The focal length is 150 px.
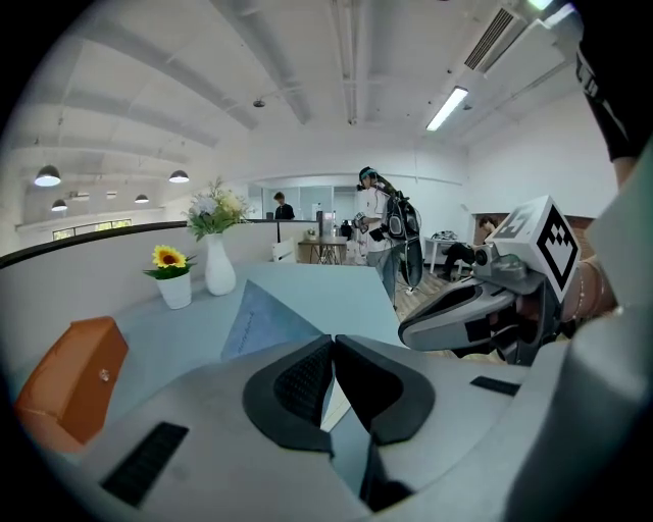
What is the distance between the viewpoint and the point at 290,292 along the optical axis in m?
0.494

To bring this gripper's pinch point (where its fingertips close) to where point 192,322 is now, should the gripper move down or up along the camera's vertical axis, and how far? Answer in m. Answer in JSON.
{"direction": "down", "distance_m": 0.100}

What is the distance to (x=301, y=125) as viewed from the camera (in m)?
3.047

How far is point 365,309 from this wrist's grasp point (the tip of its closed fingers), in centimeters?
31.2

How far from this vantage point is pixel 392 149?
115.41 inches

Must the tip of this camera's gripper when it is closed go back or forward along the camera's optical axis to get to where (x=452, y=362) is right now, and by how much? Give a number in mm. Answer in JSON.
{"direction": "back", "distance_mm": 58}

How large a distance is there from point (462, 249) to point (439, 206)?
1.400 metres

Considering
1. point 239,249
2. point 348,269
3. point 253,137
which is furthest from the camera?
point 253,137

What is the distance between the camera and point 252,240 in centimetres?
99.9

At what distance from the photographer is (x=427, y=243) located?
3179 millimetres

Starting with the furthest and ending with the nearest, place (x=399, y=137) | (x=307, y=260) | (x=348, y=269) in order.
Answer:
(x=399, y=137) > (x=307, y=260) > (x=348, y=269)

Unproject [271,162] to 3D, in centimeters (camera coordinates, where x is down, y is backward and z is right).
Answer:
(-244.6, -334.6, -142.9)

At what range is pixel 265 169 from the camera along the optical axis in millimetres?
3405

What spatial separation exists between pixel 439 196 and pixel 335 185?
2572 millimetres

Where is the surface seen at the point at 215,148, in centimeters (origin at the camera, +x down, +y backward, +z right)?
(-330.8, -332.8, -333.8)

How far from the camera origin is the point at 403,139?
283.0cm

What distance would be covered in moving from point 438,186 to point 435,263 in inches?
72.26

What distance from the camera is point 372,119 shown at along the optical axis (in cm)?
271.7

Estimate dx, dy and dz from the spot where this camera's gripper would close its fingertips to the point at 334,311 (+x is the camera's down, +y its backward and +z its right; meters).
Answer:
(0.080, -0.279, 0.005)

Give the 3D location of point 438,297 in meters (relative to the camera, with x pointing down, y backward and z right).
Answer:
(0.040, -0.144, 0.117)

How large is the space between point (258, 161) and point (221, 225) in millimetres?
4109

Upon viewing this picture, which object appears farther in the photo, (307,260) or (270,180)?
(270,180)

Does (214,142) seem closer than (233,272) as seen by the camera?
No

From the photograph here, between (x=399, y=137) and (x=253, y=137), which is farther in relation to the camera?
(x=253, y=137)

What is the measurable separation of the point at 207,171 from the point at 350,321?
221.82 inches

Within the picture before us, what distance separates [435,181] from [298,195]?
3469 mm

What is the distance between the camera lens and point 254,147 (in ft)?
10.784
